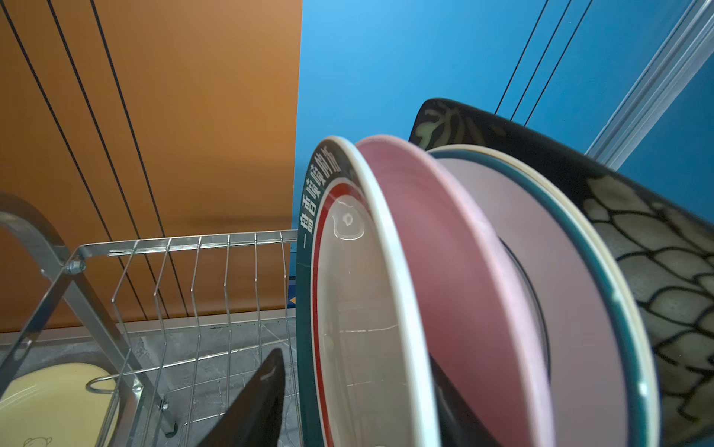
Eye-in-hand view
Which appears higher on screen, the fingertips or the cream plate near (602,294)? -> the cream plate near (602,294)
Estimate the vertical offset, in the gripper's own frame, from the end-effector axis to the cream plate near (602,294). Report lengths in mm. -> up by 27 millimetres
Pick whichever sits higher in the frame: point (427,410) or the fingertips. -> the fingertips
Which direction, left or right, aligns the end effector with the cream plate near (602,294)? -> right
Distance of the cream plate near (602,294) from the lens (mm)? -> ~85 millimetres
